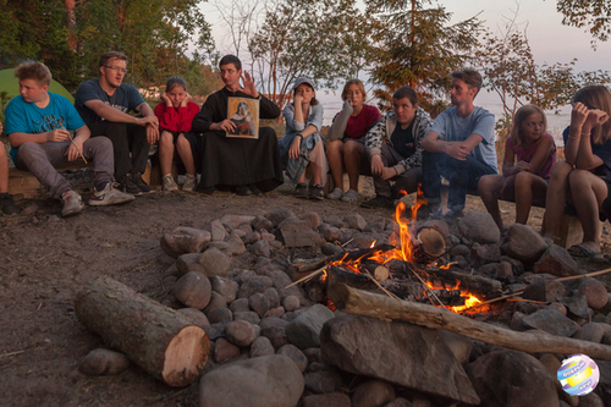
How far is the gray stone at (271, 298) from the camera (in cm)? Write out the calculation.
Edges: (267, 287), (277, 307)
Physical span ≈ 12.4 cm
Apparent span = √((277 − 267)² + (307 − 287)²) = 22 px
Focal length ≈ 430 px
Distance from the camera = focal length × physical span ÷ apparent span = 430 × 12.4 ÷ 22 = 242.4 cm
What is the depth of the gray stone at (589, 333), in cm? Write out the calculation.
Edges: (574, 333), (604, 333)
Physical span ≈ 14.6 cm
Apparent span = 604 − 574 = 30 px
Distance from the camera = focal length × physical span ÷ apparent span = 430 × 14.6 ÷ 30 = 209.3 cm
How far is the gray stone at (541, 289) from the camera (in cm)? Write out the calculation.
Edges: (523, 291), (566, 293)
Physical span ≈ 24.2 cm
Apparent span = √((566 − 523)² + (293 − 291)²) = 43 px
Distance from the camera = focal length × physical span ÷ apparent span = 430 × 24.2 ÷ 43 = 242.0 cm
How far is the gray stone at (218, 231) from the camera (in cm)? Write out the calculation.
Edges: (218, 219), (218, 242)
Physical span ≈ 17.5 cm
Apparent span = 242 − 219 = 23 px
Distance from the camera = focal length × physical span ÷ apparent span = 430 × 17.5 ÷ 23 = 327.2 cm
